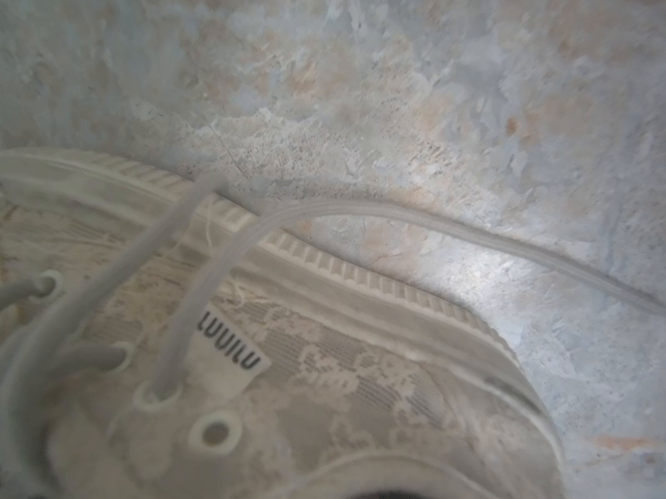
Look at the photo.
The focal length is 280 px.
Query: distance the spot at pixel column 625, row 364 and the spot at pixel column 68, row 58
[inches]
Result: 9.9 inches.
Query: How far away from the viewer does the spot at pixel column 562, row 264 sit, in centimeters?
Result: 11.1 centimeters.
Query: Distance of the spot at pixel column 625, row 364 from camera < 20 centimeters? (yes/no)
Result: Yes.
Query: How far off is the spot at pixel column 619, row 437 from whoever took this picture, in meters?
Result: 0.130 meters.
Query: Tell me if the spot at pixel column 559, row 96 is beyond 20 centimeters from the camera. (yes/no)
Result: No.
